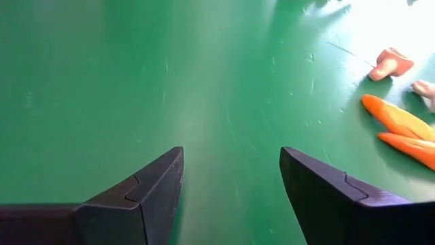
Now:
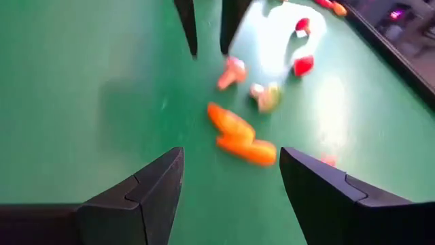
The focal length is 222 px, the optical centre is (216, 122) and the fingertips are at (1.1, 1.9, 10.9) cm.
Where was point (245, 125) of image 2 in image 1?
[420, 123]
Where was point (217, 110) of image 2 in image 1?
[379, 101]
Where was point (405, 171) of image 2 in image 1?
out of view
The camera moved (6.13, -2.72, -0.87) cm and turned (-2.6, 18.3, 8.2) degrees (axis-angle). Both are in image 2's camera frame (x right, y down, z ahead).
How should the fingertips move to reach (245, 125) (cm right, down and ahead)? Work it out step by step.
In image 1: (420, 123)
Lens distortion: small
With the camera's turn undone = (420, 123) rotated by (2.6, -18.3, -8.2) degrees = (315, 95)
Disparity in x = 315 − 245 = 70 px
Pixels from centre = 315 − 216 = 99 px
Depth = (focal length × move right − pixels from centre × move ahead) / disparity = (222 × 6.13 − 99 × (-0.87)) / 70 = (1360.86 − (-86.13)) / 70 = 1446.99 / 70 = 20.7 cm
Right of the camera = (x − centre x) × depth / focal length = (245 − 216) × 20.7 / 222 = 2.7 cm
Down from the camera = (y − centre y) × depth / focal length = (125 − 122) × 20.7 / 222 = 0.3 cm
Offset = (right, down, depth) − fingertips = (2.7, 0.3, 20.7) − (1.1, 1.9, 10.9) = (1.6, -1.6, 9.8) cm
Between the fingers? no
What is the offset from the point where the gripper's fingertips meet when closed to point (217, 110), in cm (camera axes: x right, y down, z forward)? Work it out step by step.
In image 1: (379, 101)
Lens distortion: small
With the camera's turn undone = (379, 101) rotated by (2.6, -18.3, -8.2) degrees = (285, 80)
Disparity in x = 285 − 217 = 68 px
Pixels from centre = 285 − 216 = 69 px
Depth = (focal length × move right − pixels from centre × move ahead) / disparity = (222 × 6.13 − 69 × (-0.87)) / 68 = (1360.86 − (-60.03)) / 68 = 1420.89 / 68 = 20.9 cm
Right of the camera = (x − centre x) × depth / focal length = (217 − 216) × 20.9 / 222 = 0.1 cm
Down from the camera = (y − centre y) × depth / focal length = (110 − 122) × 20.9 / 222 = -1.1 cm
Offset = (right, down, depth) − fingertips = (0.1, -1.1, 20.9) − (1.1, 1.9, 10.9) = (-1.0, -3.0, 10.0) cm
Between the fingers? no
